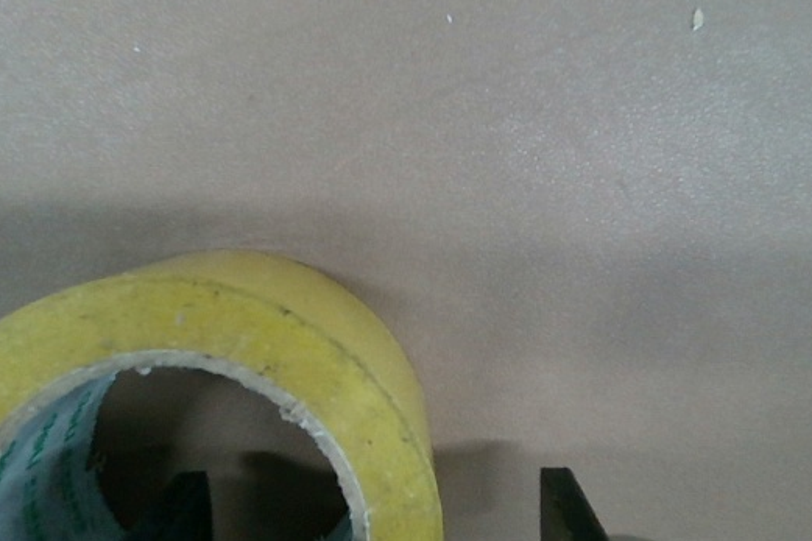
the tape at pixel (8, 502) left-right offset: left: 73 mm
